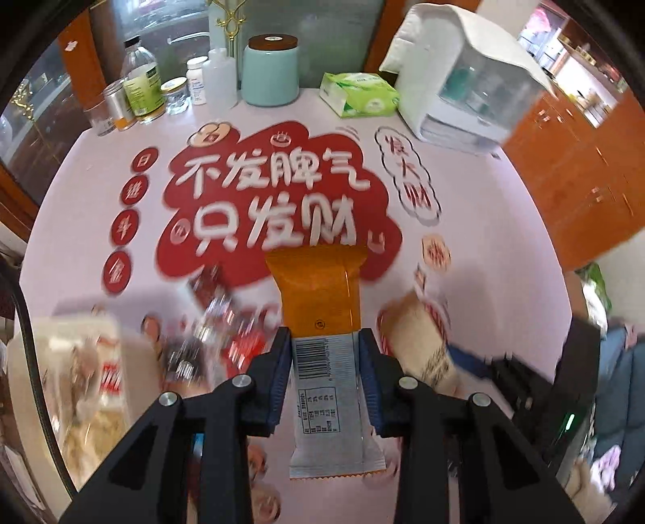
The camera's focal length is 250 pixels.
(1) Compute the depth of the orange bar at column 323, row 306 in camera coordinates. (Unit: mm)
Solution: 112 millimetres
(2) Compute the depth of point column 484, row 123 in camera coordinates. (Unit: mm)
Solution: 333 millimetres
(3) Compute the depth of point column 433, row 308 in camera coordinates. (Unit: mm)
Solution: 296 millimetres
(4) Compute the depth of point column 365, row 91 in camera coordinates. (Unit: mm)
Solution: 359 millimetres
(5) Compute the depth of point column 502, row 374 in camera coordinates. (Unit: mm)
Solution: 163 millimetres
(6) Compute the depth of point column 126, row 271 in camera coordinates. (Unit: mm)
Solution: 247 millimetres
